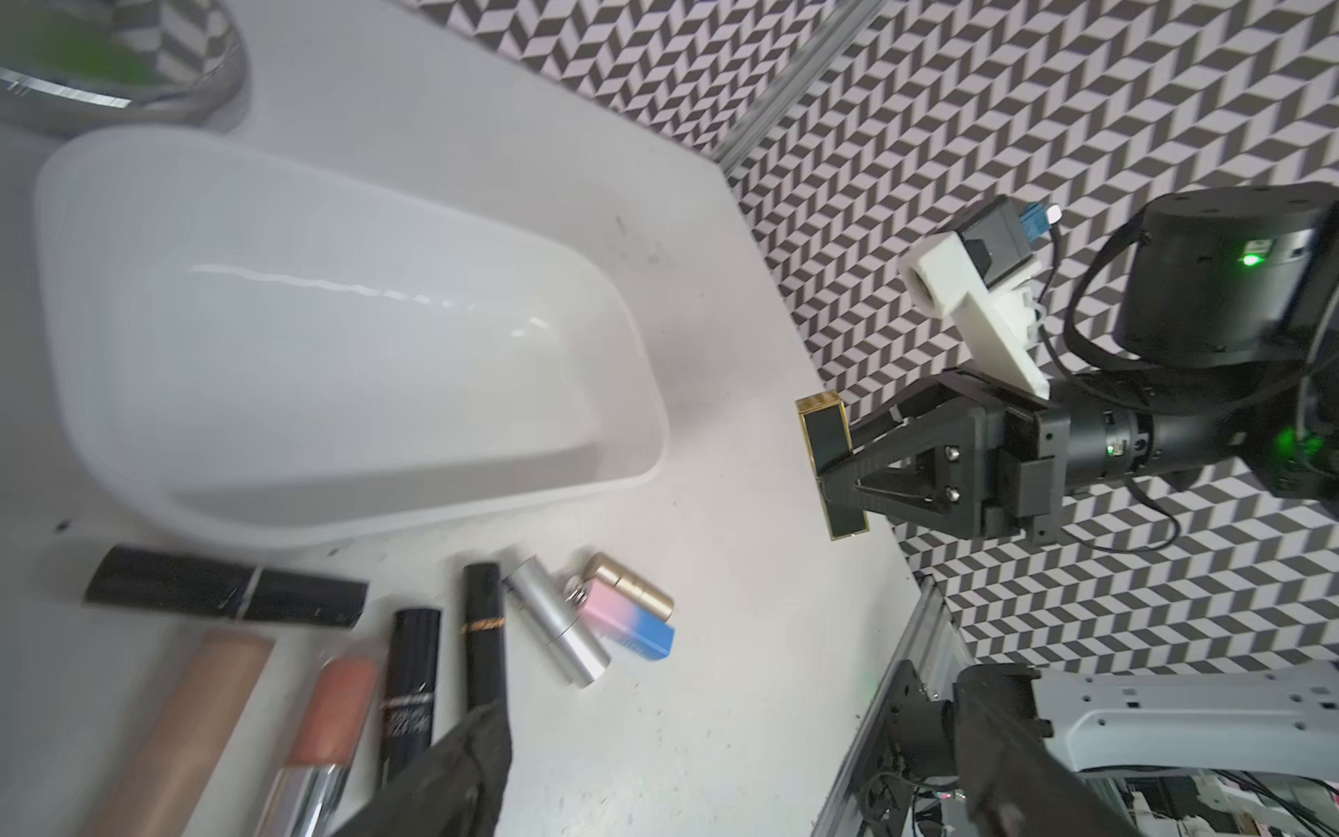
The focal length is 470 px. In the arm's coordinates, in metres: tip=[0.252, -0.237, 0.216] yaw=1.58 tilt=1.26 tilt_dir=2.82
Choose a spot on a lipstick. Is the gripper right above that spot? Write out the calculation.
Lipstick: pixel (825, 436)
Spot straight below the gripper: (396, 778)
Error right in the image ≈ 0.105 m
Error up in the image ≈ 0.137 m
Image right, in the arm's axes = (cos(yaw), sin(yaw)) = (cos(1.58), sin(1.58)) = (-0.009, 1.000)
Image up, in the arm's axes = (-sin(yaw), cos(yaw)) = (-1.000, -0.009)
Move = error right · image right + error up · image up = 0.105 · (-0.009, 1.000) + 0.137 · (-1.000, -0.009) = (-0.138, 0.104) m
New position = tip + move = (0.252, -0.237) + (-0.138, 0.104) = (0.114, -0.133) m
Distance to move = √((-0.138)² + 0.104²) = 0.173 m
Lined up (within 0.02 m)? 0.173 ≥ 0.02, so no
